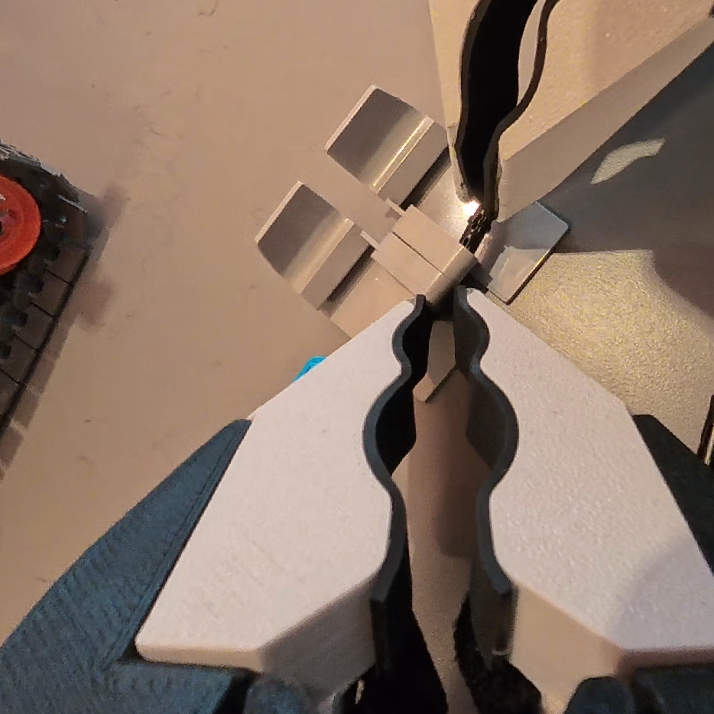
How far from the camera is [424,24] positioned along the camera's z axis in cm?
17.0

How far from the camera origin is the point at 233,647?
6.6 cm

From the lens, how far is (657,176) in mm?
133

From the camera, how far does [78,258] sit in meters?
0.215

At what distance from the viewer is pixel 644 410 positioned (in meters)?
0.127

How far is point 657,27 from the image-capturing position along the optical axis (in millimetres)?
82

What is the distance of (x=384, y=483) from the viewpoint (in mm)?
84

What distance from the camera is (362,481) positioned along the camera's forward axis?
0.274 feet

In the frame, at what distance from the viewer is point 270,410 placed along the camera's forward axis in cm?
9.9
